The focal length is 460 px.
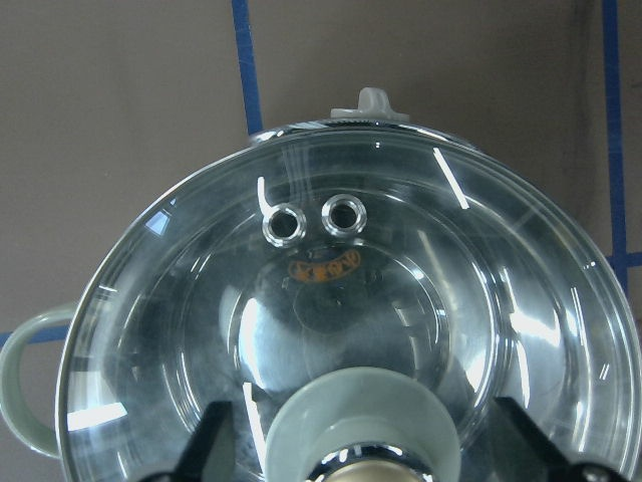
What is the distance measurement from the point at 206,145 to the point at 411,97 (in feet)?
0.46

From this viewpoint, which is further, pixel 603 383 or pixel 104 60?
pixel 104 60

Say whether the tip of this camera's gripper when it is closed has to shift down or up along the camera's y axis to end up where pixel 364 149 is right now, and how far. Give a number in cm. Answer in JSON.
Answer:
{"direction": "up", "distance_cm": 9.5}

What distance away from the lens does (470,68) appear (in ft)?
1.01

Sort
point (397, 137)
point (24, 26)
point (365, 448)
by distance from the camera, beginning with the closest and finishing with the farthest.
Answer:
1. point (365, 448)
2. point (397, 137)
3. point (24, 26)

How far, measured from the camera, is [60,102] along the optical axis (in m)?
0.30

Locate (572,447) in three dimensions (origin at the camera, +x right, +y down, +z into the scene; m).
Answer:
(0.107, 0.091, 0.201)

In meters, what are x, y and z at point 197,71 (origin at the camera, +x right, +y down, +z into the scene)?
(-0.085, -0.109, 0.302)

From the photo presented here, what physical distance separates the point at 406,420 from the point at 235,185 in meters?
0.11

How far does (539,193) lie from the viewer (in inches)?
7.16

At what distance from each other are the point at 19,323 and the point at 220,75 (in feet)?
0.72

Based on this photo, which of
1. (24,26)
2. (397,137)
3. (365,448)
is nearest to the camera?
(365,448)

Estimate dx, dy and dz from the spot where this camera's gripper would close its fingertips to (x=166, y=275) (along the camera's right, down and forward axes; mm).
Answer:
(-78, -44, 34)

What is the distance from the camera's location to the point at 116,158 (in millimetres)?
308

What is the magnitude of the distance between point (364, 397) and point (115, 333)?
10.4 centimetres

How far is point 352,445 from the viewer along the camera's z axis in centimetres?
14.0

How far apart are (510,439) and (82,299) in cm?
15.5

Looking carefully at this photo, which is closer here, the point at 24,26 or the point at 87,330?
the point at 87,330

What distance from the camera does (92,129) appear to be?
305mm

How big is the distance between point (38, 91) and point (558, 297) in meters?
0.33

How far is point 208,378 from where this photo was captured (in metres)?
0.22

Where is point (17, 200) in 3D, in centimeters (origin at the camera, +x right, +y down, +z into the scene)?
(-20.8, -2.5, 31.0)

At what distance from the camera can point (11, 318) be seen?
320 millimetres

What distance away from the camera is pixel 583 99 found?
0.31 metres

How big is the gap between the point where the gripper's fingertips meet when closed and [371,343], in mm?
61

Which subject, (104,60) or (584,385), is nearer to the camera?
(584,385)

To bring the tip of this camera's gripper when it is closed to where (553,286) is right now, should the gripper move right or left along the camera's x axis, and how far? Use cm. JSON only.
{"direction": "right", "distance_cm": 8.3}
